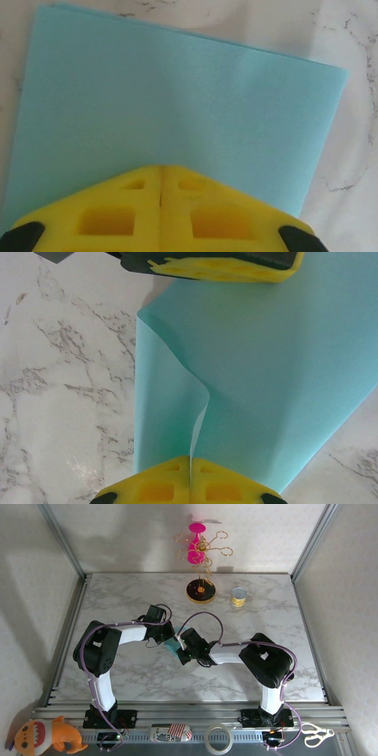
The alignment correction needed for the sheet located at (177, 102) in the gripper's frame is 0.4cm right and 2.3cm up.
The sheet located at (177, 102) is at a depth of 8.8cm.
